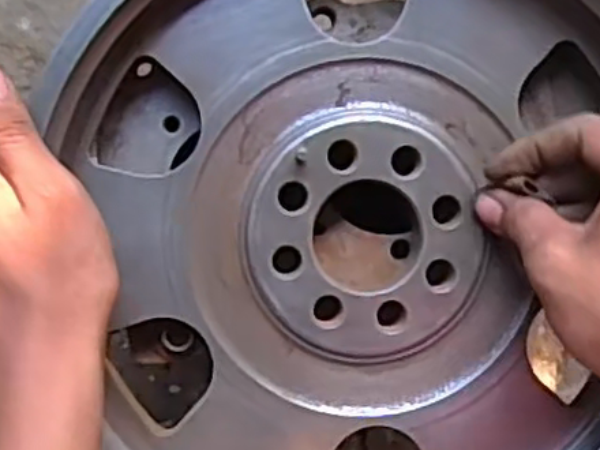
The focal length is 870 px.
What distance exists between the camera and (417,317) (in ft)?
1.315

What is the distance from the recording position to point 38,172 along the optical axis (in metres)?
0.331

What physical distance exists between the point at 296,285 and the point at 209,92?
0.097 m

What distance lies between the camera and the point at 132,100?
16.32 inches

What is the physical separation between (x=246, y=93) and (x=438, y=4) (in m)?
0.097

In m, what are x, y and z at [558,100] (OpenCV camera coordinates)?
(0.126, -0.061, 0.426)

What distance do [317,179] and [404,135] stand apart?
45 mm

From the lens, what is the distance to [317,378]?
1.328 feet

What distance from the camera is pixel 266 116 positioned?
39.9cm

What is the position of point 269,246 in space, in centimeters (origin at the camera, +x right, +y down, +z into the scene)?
(-1.4, 0.9, 39.7)

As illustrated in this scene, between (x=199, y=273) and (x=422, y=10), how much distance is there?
0.158 m

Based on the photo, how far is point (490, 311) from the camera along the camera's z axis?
1.349ft

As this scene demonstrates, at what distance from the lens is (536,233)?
356 mm

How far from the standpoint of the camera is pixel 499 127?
403mm

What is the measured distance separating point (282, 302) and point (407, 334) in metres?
0.059

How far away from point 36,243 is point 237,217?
10.4 cm

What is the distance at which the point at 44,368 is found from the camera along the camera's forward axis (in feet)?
1.036

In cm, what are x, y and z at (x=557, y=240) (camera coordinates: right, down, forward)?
(10.1, 0.6, 34.3)
